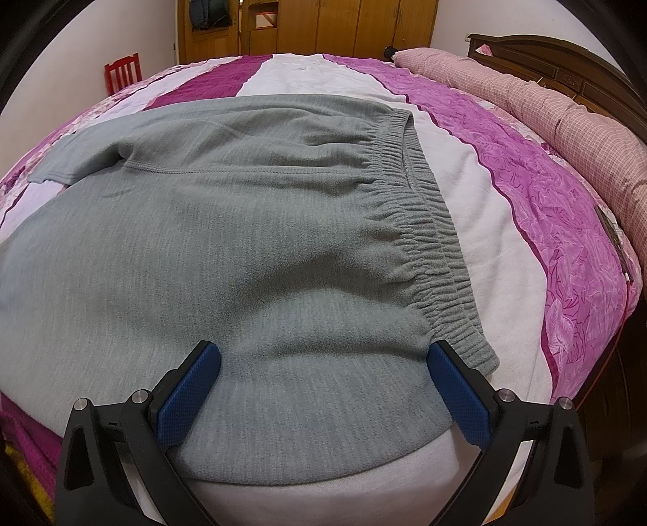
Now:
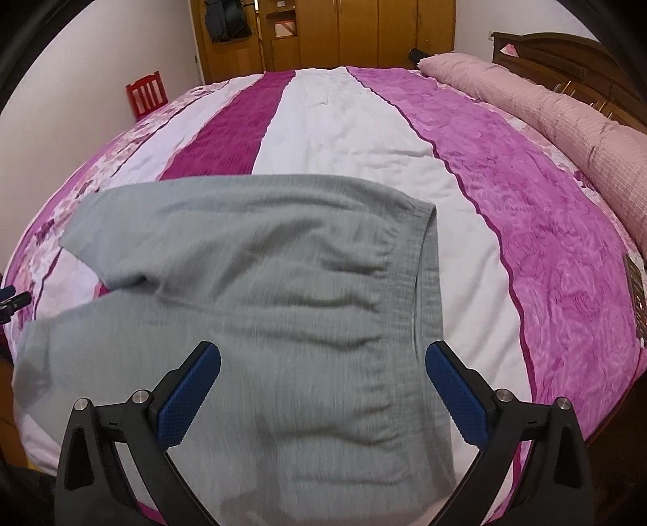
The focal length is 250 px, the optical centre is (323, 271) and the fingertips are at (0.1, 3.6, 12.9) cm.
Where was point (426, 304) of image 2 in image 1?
[416, 167]
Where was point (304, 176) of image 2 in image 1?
[286, 95]
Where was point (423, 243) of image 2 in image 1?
[404, 134]
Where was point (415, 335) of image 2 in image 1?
[409, 183]
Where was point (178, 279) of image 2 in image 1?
[151, 148]
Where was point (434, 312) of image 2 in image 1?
[426, 173]
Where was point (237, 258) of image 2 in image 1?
[218, 132]
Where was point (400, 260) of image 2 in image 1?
[385, 136]
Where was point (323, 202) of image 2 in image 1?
[305, 109]
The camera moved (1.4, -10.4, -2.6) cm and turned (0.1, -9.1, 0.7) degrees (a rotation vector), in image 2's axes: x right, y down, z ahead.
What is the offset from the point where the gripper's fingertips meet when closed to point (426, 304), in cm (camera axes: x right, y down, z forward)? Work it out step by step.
In image 1: (416, 167)
Lens distortion: too large to triangulate
Depth ≈ 17.8 cm
Right of the camera ≈ 7.9 cm
Down from the camera ≈ 2.5 cm
Offset = (right, down, depth) − fingertips = (7.9, 2.5, 17.8) − (0.1, 3.6, 12.9) = (7.8, -1.1, 4.9) cm
Is that point where the fingertips would close? no
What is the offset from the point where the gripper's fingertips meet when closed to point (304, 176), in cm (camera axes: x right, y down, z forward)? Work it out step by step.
In image 1: (286, 95)
Lens distortion: too large to triangulate
Depth ≈ 28.0 cm
Right of the camera ≈ -2.3 cm
Down from the camera ≈ -11.3 cm
Offset = (right, down, depth) − fingertips = (-2.3, -11.3, 28.0) − (0.1, 3.6, 12.9) = (-2.4, -14.9, 15.1) cm
Is that point where the fingertips would close? no
